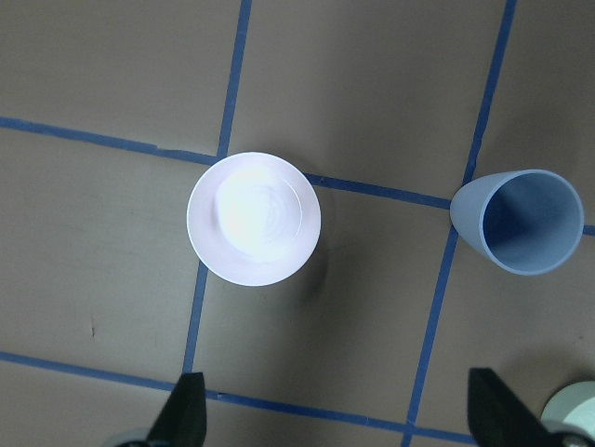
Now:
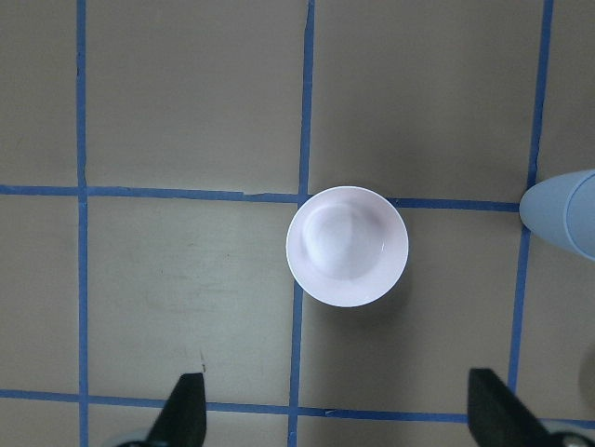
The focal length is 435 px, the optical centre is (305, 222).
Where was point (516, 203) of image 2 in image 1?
[448, 200]
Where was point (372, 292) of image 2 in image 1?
[277, 273]
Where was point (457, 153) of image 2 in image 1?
[393, 136]
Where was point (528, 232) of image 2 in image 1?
[455, 232]
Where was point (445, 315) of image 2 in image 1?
[358, 309]
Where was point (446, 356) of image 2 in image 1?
[353, 352]
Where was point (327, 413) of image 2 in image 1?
[219, 397]
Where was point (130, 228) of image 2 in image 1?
[27, 168]
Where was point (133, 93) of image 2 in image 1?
[45, 17]
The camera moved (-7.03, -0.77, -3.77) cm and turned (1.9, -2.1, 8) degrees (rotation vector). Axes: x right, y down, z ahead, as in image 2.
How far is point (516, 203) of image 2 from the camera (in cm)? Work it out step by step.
Match in image 1: (448, 200)
Lens distortion: small
Without the rotation = (448, 200) rotated by (-1.9, 2.1, -8) degrees = (462, 193)
Parallax in x = 462 - 516 = -54 px
Pixels from centre = 462 - 305 = 157 px
Depth = (focal length * move right - pixels from centre * move ahead) / parallax = (435 * (-7.03) - 157 * (-3.77)) / (-54) = (-3058.05 - (-591.89)) / (-54) = -2466.16 / (-54) = 45.7 cm
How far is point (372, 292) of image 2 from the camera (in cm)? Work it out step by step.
Match in image 1: (277, 273)
Lens distortion: small
Without the rotation = (277, 273) rotated by (-1.9, 2.1, -8) degrees = (301, 290)
Parallax in x = 301 - 372 = -71 px
Pixels from centre = 301 - 305 = -4 px
Depth = (focal length * move right - pixels from centre * move ahead) / parallax = (435 * (-7.03) - (-4) * (-3.77)) / (-71) = (-3058.05 - 15.08) / (-71) = -3073.13 / (-71) = 43.3 cm
